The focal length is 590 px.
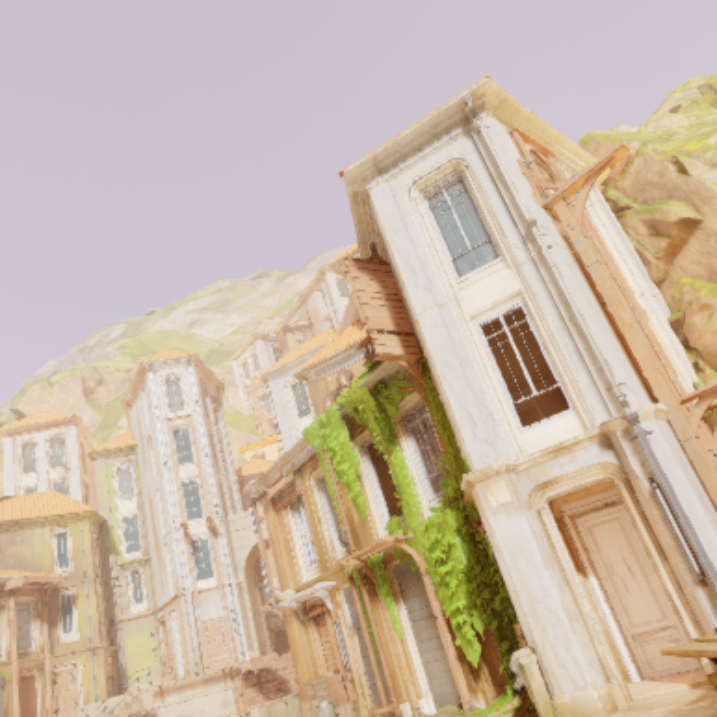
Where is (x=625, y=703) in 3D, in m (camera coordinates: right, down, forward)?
(4.48, 5.88, 10.24)

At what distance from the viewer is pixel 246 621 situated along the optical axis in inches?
1370

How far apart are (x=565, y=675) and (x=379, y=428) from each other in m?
8.73

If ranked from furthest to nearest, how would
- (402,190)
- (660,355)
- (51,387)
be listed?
1. (51,387)
2. (402,190)
3. (660,355)

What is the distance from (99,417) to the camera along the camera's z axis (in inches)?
2476

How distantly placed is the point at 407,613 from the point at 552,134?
45.0ft

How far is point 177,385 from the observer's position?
41.5 metres

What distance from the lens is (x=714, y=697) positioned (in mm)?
9421

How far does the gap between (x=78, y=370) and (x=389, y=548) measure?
60090 mm

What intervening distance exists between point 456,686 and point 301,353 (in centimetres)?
2718

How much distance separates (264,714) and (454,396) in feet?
60.2

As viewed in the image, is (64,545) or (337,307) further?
(337,307)

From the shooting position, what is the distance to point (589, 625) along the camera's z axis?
10.8 metres

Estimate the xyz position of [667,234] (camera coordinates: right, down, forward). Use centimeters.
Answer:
(803, -318, 1662)

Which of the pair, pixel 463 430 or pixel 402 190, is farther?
pixel 402 190

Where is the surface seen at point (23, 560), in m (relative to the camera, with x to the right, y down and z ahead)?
(-20.64, 12.42, 34.19)

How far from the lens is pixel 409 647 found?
1654 cm

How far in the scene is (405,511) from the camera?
16512 millimetres

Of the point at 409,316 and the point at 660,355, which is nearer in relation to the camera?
the point at 660,355

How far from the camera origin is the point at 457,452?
1490 cm

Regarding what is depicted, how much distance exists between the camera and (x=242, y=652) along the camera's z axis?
108ft

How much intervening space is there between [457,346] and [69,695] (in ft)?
107

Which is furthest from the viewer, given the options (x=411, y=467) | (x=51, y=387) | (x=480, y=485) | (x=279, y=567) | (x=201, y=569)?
(x=51, y=387)
